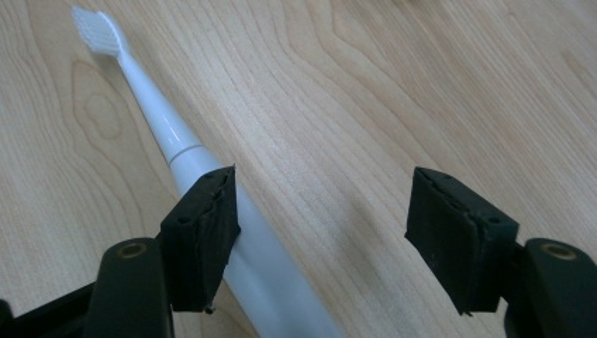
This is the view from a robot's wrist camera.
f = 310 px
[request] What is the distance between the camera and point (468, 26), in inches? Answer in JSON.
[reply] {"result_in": 6.6}
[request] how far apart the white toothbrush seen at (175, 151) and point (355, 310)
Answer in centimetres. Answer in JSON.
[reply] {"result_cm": 10.0}
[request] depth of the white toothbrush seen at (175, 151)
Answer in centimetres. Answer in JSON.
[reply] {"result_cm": 12.3}
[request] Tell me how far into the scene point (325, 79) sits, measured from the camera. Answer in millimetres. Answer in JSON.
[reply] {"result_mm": 155}
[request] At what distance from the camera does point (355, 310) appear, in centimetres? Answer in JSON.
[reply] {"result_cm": 12.8}
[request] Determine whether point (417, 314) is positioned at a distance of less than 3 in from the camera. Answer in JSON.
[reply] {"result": false}
